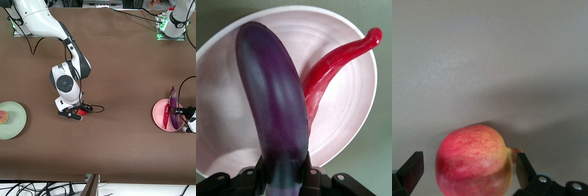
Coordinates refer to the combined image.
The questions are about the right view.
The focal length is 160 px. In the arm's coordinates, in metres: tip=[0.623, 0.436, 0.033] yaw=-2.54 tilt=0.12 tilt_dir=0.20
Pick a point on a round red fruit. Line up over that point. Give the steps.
Round red fruit: pixel (472, 159)
Going straight down, the gripper lands at: (471, 156)
Offset right in the image ≈ 0.007 m
Offset up in the image ≈ 0.011 m
Image right, in the arm's axes = (cos(yaw), sin(yaw)) = (cos(-2.54), sin(-2.54)) = (-0.824, -0.566)
Image up, in the arm's axes = (-sin(yaw), cos(yaw)) = (0.566, -0.824)
Move = offset right × image right + offset up × image up = 0.007 × (-0.824, -0.566) + 0.011 × (0.566, -0.824) = (0.000, -0.013) m
Target = tip + move = (0.623, 0.436) + (0.000, -0.013) = (0.623, 0.423) m
Distance to move = √(0.000² + (-0.013)²) = 0.013 m
Already lined up (within 0.02 m)? 0.013 < 0.02, so yes
